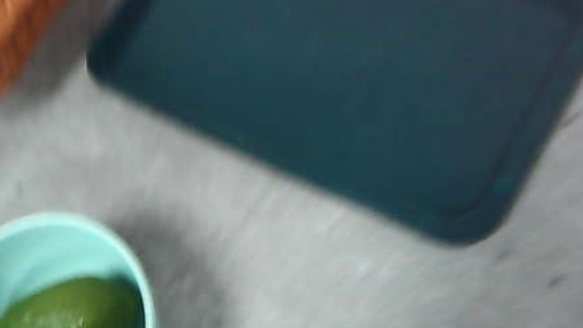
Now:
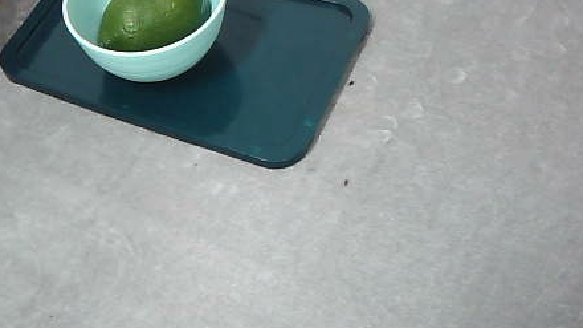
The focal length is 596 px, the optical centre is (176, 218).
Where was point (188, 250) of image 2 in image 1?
out of view
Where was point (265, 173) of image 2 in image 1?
[431, 254]
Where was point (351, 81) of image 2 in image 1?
[572, 118]
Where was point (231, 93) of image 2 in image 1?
[387, 126]
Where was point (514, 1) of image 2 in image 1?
out of view
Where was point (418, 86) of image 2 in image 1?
out of view
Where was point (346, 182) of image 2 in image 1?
[552, 281]
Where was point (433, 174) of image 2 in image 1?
out of view
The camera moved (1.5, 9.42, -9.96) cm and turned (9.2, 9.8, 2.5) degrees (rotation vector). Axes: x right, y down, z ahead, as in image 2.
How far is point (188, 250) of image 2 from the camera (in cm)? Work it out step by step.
Match in image 1: out of view, so can't triangulate
Depth ~ 39.3 cm
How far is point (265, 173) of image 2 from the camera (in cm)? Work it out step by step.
Match in image 1: (431, 254)
Lens distortion: small
Without the rotation = (431, 254) rotated by (-9.2, -9.8, -2.5) degrees = (325, 338)
Shift in y = 338 - 173 = 165 px
Pixels from centre = 338 - 218 = 120 px
Depth = (focal length * move down - pixels from centre * move ahead) / shift = (596 * 9.42 - 120 * (-9.96)) / 165 = (5614.32 - (-1195.2)) / 165 = 6809.52 / 165 = 41.3 cm
